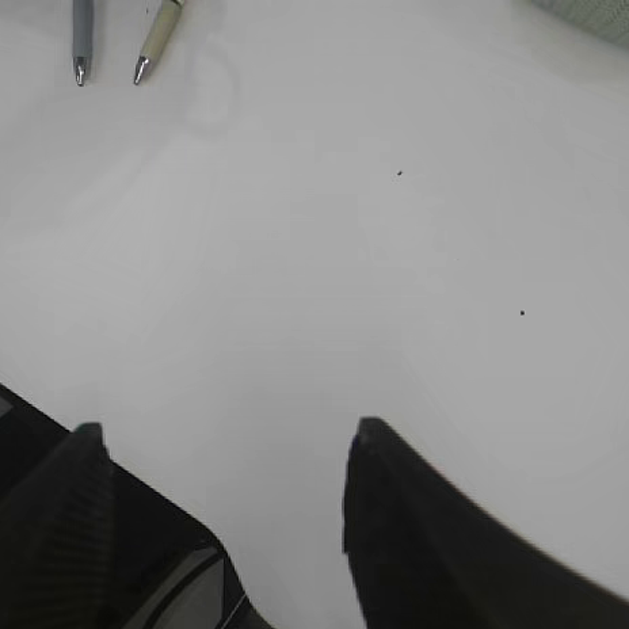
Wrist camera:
**Question:** left or right of the gripper, the grey pen at pixel (82, 46)?
**Answer:** left

**Question:** What vertical correction in the tool frame aligns the tool tip with the grey pen at pixel (82, 46)? Report lengths in centimeters. No need to be exact.
**Answer:** 4 up

**Question:** After a 20 centimeters push forward along its pointing axis, is the end effector still shy of the grey pen at pixel (82, 46)? Write 1 for yes and 0 for no.
**Answer:** 1

